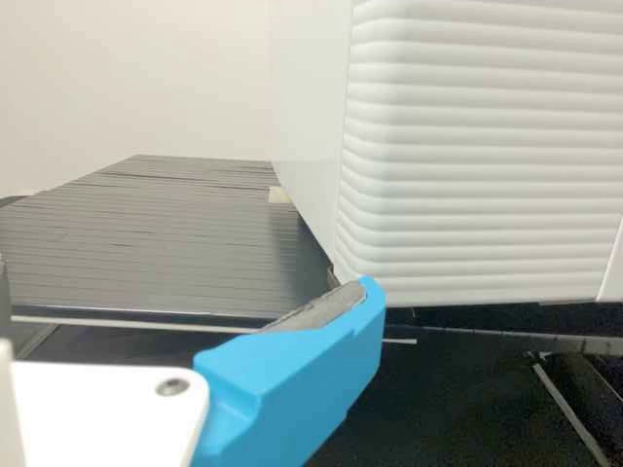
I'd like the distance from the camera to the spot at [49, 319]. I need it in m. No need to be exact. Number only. 0.29
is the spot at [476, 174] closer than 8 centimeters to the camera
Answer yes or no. no
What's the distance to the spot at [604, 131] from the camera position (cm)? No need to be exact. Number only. 19
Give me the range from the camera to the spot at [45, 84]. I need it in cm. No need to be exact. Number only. 93
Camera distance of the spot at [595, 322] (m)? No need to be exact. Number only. 0.29
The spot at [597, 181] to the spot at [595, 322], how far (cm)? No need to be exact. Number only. 14
